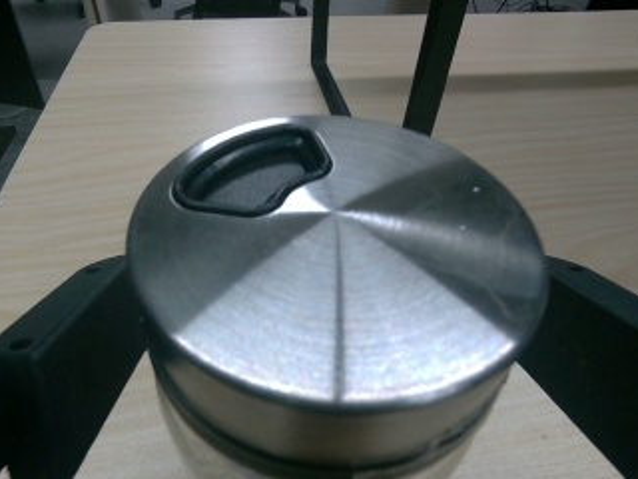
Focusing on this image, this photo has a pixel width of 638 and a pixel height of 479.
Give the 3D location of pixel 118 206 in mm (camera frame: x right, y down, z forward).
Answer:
(-103, -17, 216)

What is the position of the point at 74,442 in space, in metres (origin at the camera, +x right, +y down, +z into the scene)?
(-0.040, 0.033, 0.067)

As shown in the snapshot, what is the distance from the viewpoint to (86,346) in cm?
6.9

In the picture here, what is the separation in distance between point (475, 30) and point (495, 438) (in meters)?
0.378

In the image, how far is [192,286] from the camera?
6.4 cm

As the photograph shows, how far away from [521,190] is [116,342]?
23.3cm

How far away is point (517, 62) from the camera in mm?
367

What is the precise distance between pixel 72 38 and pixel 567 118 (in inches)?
88.50

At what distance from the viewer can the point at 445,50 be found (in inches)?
6.72

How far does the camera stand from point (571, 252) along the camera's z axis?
0.713 feet

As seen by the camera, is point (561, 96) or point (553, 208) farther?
point (561, 96)

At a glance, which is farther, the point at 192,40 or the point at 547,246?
the point at 192,40

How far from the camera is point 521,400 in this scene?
0.160 m

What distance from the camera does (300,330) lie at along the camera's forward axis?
0.197ft

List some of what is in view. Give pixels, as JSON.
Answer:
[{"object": "steel-lidded mug", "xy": [337, 270]}]

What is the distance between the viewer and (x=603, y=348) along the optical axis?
75mm

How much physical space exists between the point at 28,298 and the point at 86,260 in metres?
0.028

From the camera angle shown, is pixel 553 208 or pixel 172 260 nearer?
pixel 172 260
